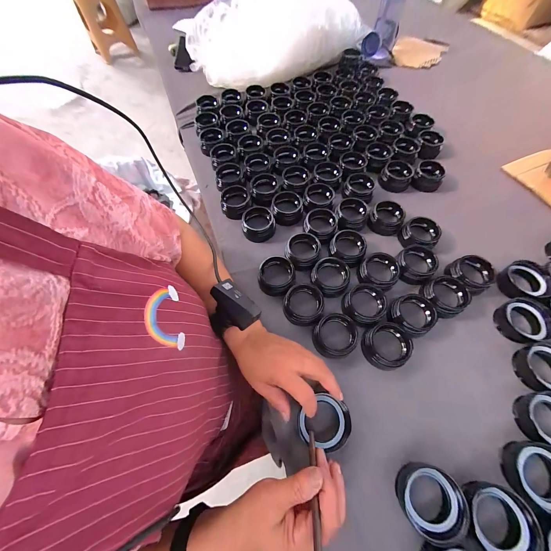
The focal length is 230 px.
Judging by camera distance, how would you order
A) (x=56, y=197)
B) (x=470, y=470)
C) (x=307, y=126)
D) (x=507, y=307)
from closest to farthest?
(x=56, y=197) < (x=470, y=470) < (x=507, y=307) < (x=307, y=126)

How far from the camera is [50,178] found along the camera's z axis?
182 millimetres

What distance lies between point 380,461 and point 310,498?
0.435 feet

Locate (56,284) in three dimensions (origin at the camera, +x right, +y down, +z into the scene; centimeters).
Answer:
(-15.4, 0.6, 16.5)

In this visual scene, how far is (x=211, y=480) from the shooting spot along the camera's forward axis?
368 millimetres

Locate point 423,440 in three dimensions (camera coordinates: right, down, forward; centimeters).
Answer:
(20.4, 22.8, 32.4)

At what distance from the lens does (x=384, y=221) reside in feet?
1.542

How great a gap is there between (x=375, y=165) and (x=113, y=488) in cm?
64.9

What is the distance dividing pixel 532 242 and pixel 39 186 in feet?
2.391

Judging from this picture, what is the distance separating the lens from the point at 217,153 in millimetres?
571

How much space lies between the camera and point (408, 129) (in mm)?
593

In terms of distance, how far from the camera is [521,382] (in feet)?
1.166

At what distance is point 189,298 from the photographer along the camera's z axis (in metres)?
0.312

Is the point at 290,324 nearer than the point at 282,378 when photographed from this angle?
No

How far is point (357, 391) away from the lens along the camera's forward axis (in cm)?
34.9

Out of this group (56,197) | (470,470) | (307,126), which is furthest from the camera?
(307,126)

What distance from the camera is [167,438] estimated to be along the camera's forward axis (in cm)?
21.0

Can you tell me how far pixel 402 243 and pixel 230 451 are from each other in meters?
0.481

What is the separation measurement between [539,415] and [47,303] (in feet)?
1.869

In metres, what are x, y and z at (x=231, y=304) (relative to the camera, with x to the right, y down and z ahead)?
(-0.058, 0.038, 0.307)

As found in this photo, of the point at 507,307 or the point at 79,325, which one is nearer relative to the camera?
the point at 79,325
